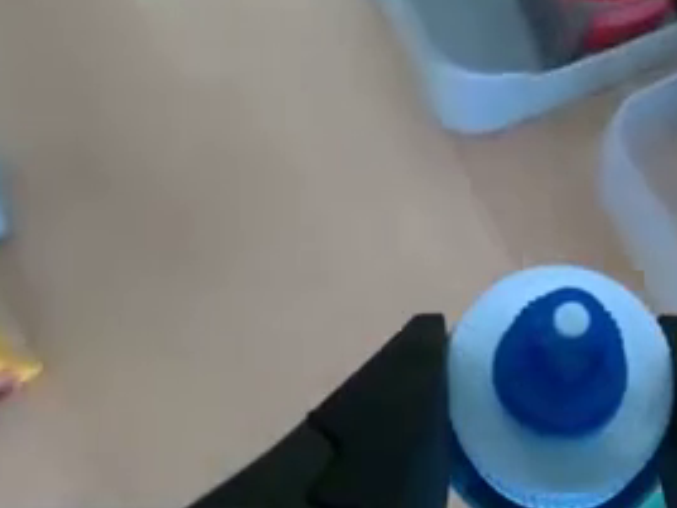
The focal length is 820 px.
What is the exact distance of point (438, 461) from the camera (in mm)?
87

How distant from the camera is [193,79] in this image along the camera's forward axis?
374 millimetres

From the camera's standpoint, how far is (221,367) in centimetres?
34.6

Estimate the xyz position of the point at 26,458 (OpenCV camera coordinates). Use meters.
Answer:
(-0.118, 0.079, 0.346)

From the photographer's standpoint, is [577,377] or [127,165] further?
[127,165]

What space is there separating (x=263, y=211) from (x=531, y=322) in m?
0.275

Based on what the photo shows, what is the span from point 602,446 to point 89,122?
1.066ft

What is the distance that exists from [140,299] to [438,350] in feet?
0.912

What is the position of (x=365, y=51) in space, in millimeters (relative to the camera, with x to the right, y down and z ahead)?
(13, -91, 369)

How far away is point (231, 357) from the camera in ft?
1.137

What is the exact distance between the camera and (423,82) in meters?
0.324

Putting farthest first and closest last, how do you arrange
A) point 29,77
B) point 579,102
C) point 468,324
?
point 29,77
point 579,102
point 468,324

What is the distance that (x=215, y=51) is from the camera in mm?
376

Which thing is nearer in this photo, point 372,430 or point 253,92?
point 372,430

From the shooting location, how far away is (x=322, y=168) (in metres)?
0.360

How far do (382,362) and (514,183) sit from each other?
0.273 m

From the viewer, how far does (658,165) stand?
34.2cm

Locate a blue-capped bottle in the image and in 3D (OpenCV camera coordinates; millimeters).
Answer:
[557, 400], at (24, 16, 87)
